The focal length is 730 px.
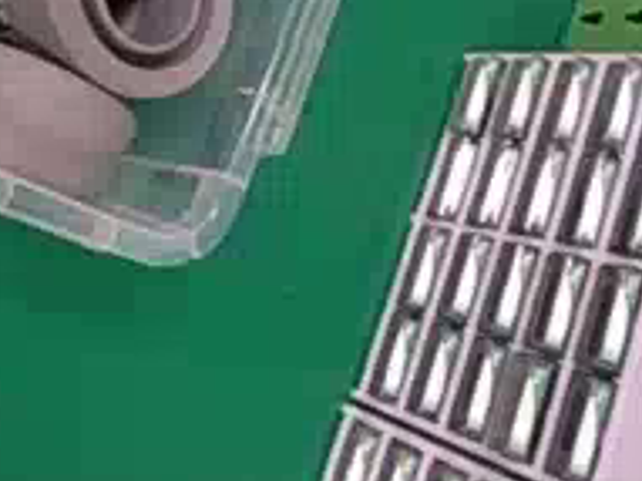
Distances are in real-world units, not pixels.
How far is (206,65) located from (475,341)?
1.071 ft

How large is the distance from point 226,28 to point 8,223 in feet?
0.553

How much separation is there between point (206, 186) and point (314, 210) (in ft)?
0.782

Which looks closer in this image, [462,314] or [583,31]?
[462,314]

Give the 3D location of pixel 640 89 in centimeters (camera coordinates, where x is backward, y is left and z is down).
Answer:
(-54.8, -24.3, -11.6)

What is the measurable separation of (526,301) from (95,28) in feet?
1.240

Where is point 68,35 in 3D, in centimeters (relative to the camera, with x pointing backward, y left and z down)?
(-30.2, 10.8, -8.8)

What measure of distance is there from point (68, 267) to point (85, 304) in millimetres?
27

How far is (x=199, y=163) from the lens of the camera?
354 millimetres

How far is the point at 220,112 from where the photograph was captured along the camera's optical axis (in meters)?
0.360

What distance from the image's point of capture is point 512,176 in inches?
23.57

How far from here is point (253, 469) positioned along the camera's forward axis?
22.79 inches

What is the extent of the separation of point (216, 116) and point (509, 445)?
327mm

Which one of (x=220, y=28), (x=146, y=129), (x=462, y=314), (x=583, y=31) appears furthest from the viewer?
(x=583, y=31)

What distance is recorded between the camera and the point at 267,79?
34.4 cm

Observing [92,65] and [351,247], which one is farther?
[351,247]

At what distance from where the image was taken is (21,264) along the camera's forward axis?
1.369 feet

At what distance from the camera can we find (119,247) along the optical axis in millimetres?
306

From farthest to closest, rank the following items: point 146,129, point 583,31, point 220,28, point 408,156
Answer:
point 583,31 → point 408,156 → point 146,129 → point 220,28

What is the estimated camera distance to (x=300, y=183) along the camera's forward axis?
56.0 centimetres

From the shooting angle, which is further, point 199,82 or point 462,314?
point 462,314

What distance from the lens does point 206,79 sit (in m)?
0.383

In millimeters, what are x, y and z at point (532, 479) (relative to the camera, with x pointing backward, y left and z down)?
(-518, -147, 165)
